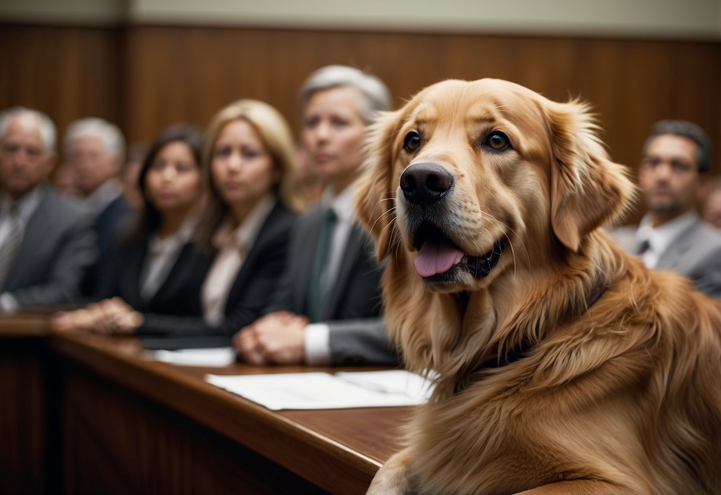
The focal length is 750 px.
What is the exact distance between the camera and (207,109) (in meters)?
7.90

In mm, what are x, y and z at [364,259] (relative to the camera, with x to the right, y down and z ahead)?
(13, 36, 2359)

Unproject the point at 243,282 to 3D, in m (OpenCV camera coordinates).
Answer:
(-0.45, 0.13, 2.90)

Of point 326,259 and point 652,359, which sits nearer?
point 652,359

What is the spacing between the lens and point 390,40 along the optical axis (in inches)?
308

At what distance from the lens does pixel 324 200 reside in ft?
9.00

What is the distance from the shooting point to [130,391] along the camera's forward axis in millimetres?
2447

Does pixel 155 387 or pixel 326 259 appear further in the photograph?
pixel 326 259

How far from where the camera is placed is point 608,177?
4.41ft

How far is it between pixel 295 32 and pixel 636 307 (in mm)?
6960

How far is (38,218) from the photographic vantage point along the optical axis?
13.9ft

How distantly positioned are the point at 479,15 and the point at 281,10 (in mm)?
2056

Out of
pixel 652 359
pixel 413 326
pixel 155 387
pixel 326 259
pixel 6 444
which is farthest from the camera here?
pixel 6 444

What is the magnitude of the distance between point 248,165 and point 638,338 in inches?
82.8

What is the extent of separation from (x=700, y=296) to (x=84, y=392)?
7.71ft

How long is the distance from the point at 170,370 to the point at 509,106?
1.19 m

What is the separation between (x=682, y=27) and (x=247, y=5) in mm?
4554

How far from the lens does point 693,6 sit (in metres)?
7.84

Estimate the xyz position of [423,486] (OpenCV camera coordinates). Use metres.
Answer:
(0.10, 0.39, 1.22)

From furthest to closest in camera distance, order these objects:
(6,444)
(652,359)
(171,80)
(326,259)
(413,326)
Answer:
(171,80)
(6,444)
(326,259)
(413,326)
(652,359)

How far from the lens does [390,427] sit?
1450 mm

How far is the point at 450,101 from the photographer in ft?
4.41

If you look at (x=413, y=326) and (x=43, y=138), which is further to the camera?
(x=43, y=138)
